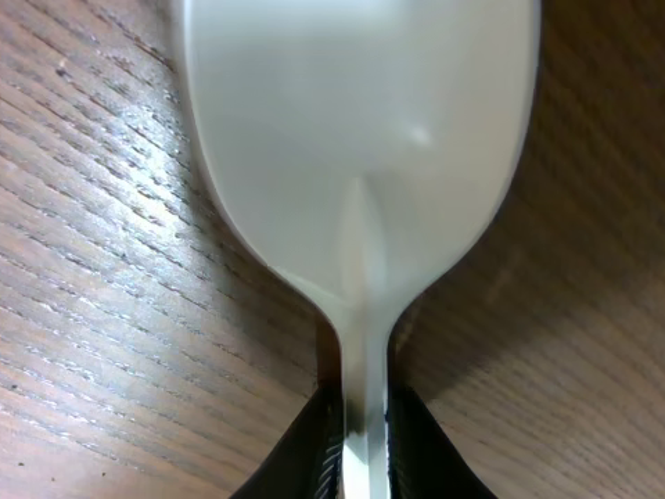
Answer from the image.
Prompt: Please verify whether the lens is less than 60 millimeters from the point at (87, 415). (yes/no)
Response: no

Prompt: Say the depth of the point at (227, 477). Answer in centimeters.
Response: About 11.3 centimeters from the camera.

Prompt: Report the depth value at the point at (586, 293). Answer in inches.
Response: It's 3.1 inches away.

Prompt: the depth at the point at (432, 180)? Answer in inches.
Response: About 2.6 inches from the camera.

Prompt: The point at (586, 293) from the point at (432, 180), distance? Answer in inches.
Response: It's about 1.5 inches.

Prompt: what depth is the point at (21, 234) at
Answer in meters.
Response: 0.073 meters or so.

